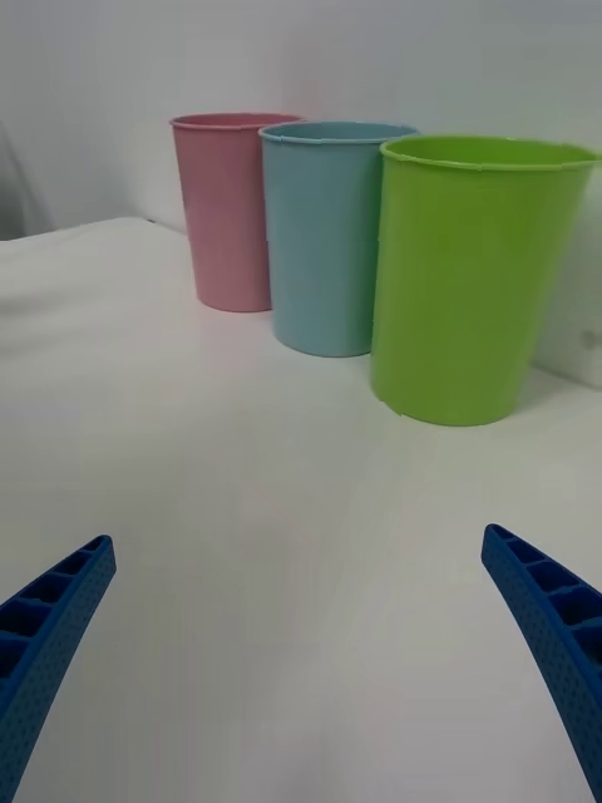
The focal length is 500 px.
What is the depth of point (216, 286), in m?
0.652
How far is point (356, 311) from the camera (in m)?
0.531
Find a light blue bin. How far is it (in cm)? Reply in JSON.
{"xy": [322, 198], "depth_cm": 46.1}
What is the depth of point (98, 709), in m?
0.256
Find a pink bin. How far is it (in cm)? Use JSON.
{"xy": [220, 168], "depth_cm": 55.5}
